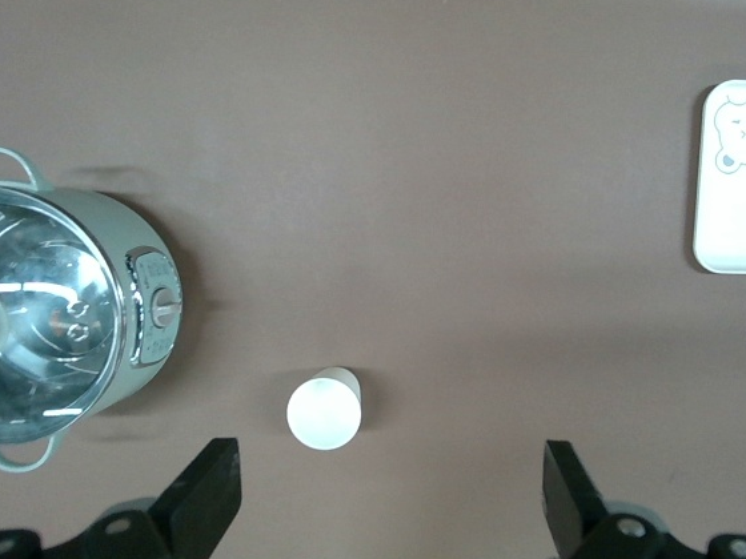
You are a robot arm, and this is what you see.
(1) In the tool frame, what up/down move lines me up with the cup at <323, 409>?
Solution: 4.2 in down
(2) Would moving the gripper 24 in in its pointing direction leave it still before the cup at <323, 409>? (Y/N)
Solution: N
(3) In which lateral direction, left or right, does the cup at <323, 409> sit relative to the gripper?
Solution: left
